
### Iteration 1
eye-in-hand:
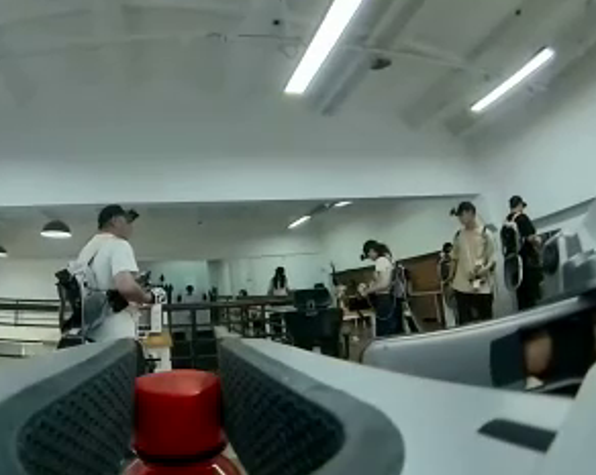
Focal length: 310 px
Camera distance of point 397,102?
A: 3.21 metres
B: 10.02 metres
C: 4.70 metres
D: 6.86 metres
C
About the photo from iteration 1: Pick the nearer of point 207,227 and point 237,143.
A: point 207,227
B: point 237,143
B
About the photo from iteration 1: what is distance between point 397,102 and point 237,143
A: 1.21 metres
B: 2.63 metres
B

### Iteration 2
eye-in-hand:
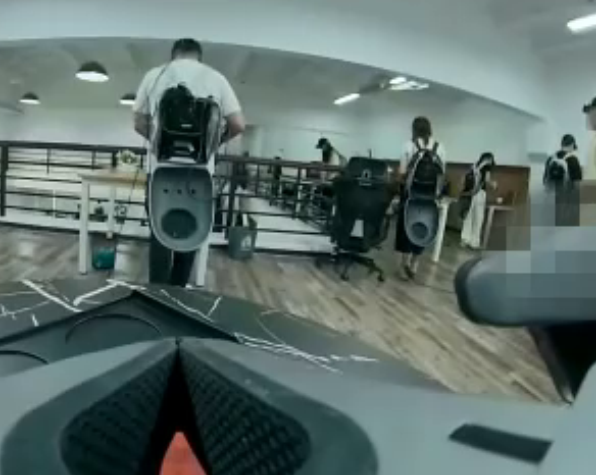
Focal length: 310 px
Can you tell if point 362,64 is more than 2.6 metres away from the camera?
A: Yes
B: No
A
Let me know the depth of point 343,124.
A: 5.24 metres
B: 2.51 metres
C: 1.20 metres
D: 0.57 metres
A
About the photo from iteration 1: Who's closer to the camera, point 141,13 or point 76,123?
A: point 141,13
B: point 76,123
A
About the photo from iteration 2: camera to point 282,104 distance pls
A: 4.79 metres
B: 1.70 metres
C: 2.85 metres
A
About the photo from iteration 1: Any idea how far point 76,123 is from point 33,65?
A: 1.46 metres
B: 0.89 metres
B
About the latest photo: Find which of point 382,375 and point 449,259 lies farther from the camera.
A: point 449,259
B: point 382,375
A
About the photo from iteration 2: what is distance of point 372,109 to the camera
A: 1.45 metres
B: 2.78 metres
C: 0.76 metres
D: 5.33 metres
D
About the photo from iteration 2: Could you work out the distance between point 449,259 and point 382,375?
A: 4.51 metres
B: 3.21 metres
A
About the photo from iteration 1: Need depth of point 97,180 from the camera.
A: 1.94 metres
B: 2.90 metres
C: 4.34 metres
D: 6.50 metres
B
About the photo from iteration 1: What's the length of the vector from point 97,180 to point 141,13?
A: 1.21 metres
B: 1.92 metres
B
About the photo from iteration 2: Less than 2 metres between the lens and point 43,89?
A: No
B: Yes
A
